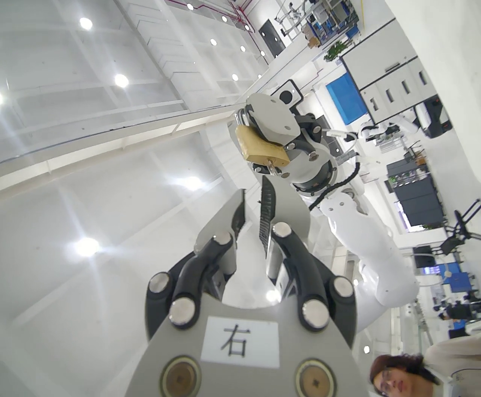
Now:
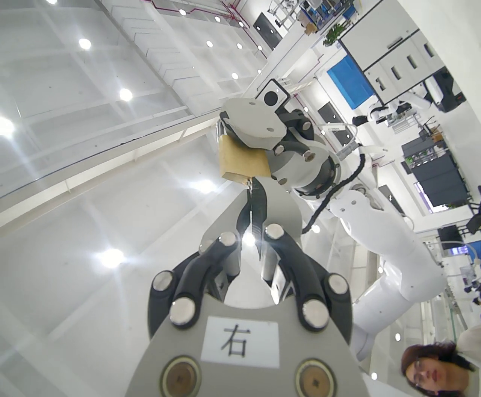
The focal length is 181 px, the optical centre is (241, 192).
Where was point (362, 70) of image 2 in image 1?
[359, 88]
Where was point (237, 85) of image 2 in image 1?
[236, 86]
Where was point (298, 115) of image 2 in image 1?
[310, 119]
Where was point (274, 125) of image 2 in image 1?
[291, 124]
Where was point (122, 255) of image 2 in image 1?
[97, 245]
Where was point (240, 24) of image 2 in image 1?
[246, 27]
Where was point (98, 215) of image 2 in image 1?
[77, 201]
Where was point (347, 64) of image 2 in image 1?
[346, 81]
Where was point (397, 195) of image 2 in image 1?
[377, 210]
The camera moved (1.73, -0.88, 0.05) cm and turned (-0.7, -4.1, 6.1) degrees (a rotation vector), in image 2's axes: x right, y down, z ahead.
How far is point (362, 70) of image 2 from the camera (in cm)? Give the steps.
Same point in image 1: (359, 88)
Lens distortion: too large to triangulate
Depth: about 148.1 cm
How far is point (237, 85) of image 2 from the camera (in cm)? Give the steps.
Same point in image 1: (236, 86)
Lens distortion: small
With the camera's turn undone = (236, 86) rotated by (0.7, 4.1, -6.1) degrees = (238, 84)
Disparity in x = 238 - 237 = 1 px, too small to triangulate
Depth: about 482.9 cm
